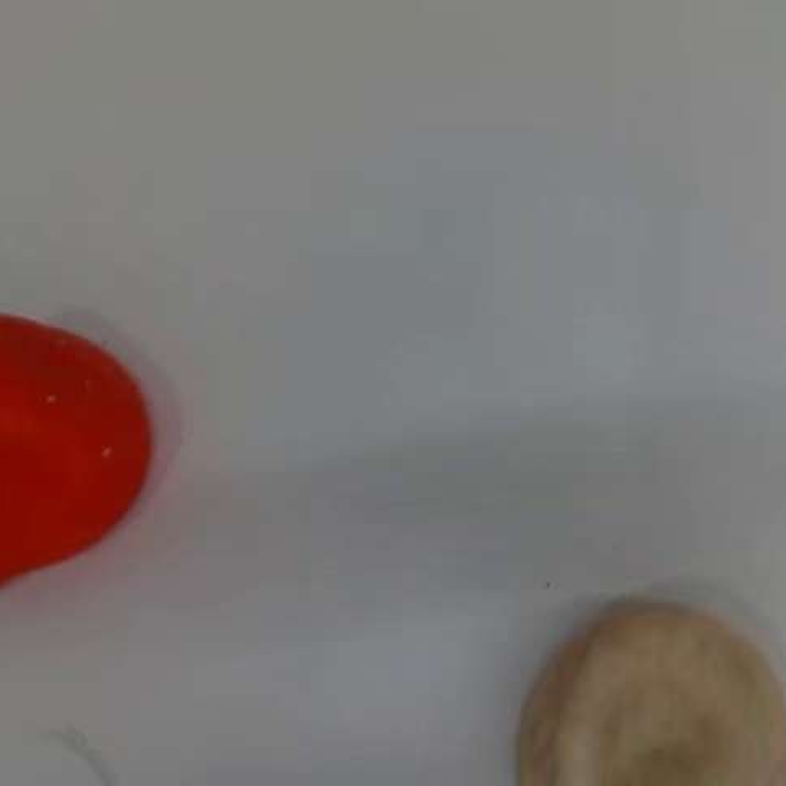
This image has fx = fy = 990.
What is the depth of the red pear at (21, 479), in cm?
30.4
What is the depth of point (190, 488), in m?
0.315
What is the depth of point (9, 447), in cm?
28.5
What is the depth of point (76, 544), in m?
0.307
